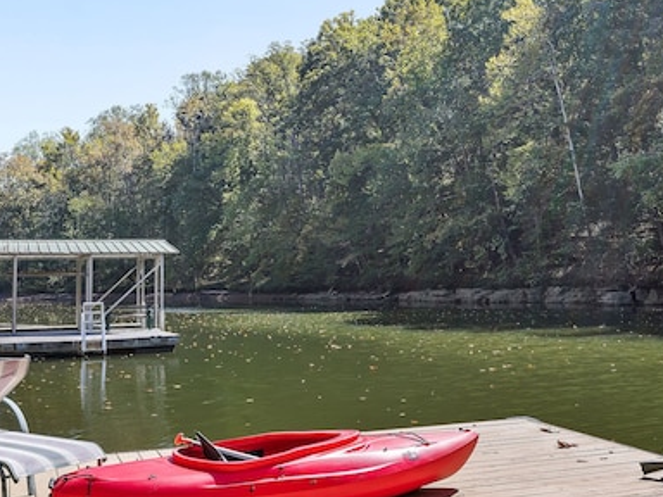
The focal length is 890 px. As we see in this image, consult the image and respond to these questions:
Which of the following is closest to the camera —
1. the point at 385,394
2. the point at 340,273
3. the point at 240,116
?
the point at 385,394

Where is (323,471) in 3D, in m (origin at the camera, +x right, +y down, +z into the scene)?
(-0.05, 1.30, 5.28)

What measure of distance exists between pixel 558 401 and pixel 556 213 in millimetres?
29191

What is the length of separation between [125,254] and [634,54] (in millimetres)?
23645

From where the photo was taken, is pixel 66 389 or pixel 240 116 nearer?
pixel 66 389

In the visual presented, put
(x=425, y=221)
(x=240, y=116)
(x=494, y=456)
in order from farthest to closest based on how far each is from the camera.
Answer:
1. (x=240, y=116)
2. (x=425, y=221)
3. (x=494, y=456)

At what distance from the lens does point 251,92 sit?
69.5 meters

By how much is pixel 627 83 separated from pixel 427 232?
13.6m

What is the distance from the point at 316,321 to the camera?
32966 mm

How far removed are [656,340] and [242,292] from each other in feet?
133

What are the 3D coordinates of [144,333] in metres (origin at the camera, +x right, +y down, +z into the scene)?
(-4.82, 2.19, 23.11)

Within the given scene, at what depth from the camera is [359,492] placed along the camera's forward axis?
537cm

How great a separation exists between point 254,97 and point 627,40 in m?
38.2

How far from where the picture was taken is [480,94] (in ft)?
145

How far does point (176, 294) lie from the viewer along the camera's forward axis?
62.3 m

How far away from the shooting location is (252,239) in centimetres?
5757

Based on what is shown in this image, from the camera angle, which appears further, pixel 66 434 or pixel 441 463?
pixel 66 434

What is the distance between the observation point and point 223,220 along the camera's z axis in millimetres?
61837

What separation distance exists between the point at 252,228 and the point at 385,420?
46.0 meters

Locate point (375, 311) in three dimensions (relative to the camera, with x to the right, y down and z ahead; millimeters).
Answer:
(1961, 2798, 40087)

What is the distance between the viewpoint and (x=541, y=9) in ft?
133

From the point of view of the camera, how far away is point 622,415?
1139 centimetres
